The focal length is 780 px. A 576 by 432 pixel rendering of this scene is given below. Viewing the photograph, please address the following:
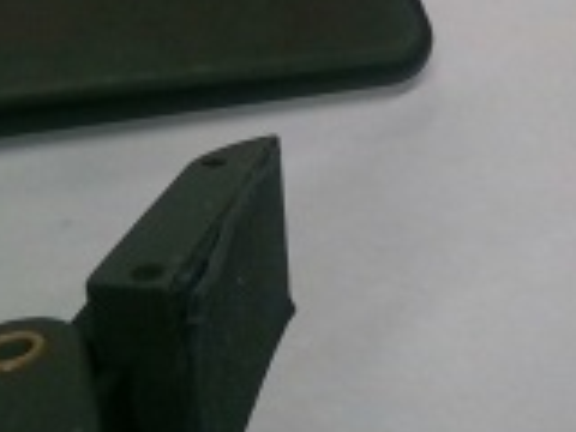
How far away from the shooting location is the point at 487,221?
17.5 centimetres

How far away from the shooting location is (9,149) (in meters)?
0.164

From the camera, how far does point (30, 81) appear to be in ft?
0.522

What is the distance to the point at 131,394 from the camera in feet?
0.246

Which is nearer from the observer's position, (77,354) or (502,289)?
(77,354)

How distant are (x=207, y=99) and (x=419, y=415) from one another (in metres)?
0.078

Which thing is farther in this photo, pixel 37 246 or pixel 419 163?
pixel 419 163

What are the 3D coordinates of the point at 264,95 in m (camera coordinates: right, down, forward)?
(-0.004, -0.026, 0.173)

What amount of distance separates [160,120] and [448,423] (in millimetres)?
86

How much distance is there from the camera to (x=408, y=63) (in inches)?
7.08

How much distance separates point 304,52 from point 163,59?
30 millimetres

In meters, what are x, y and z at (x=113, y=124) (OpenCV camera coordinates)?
(-0.035, -0.019, 0.169)

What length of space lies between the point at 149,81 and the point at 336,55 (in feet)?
0.132

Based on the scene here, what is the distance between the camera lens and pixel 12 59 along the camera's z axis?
16.0 centimetres

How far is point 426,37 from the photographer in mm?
182

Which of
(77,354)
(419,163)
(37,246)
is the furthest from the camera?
(419,163)

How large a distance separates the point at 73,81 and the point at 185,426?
0.335ft

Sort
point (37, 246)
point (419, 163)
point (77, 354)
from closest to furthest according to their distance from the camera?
point (77, 354)
point (37, 246)
point (419, 163)

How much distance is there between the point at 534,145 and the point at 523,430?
69mm

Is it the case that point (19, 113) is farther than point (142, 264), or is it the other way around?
point (19, 113)

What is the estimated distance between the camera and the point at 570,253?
17.6cm

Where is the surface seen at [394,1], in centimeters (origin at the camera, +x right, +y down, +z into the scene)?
(2.5, -5.1, 18.3)

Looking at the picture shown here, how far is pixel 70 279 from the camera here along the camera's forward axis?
0.511 ft
